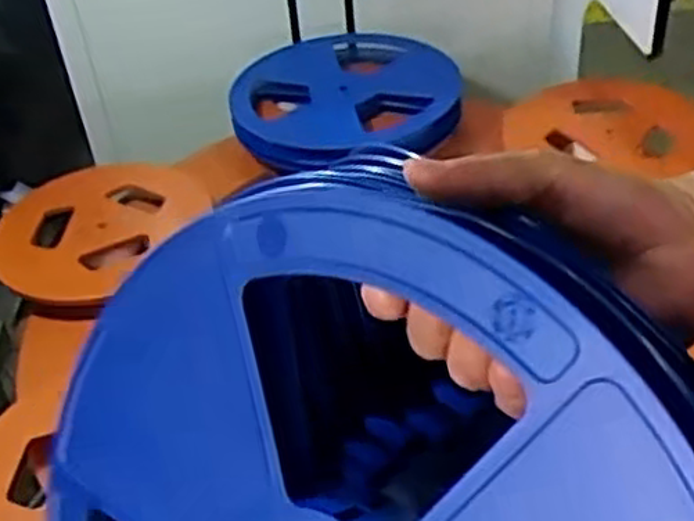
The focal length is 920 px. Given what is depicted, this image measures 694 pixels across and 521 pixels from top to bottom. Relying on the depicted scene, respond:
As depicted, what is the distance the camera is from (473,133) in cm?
129.6

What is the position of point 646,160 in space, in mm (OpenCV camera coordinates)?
(385, -129, 1192)

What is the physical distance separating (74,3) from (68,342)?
0.623m

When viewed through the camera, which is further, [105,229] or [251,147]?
[251,147]

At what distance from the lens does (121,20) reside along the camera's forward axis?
4.722 ft

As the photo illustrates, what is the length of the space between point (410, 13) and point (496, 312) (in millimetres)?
1393

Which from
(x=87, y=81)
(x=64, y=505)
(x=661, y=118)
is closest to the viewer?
(x=64, y=505)

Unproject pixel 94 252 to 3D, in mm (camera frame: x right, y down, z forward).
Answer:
(-306, -9, 1118)

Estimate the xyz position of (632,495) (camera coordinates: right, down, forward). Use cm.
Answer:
(8.2, 6.7, 26.5)

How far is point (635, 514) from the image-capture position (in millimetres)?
266

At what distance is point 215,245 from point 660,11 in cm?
100.1

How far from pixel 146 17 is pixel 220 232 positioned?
46.62 inches

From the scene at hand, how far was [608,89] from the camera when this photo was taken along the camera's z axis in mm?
1312

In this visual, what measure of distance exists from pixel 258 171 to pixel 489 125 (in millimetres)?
333

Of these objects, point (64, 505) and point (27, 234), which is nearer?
point (64, 505)

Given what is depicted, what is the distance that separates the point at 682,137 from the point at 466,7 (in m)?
0.539

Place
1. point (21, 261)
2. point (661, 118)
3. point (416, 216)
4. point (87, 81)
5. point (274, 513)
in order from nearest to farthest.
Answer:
point (416, 216) → point (274, 513) → point (21, 261) → point (661, 118) → point (87, 81)

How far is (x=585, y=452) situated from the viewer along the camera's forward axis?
0.270 metres

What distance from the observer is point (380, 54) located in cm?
141.8

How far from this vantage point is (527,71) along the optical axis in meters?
1.718

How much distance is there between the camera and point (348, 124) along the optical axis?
1.258m

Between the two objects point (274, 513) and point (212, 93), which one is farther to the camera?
point (212, 93)

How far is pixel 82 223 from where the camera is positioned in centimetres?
116.2
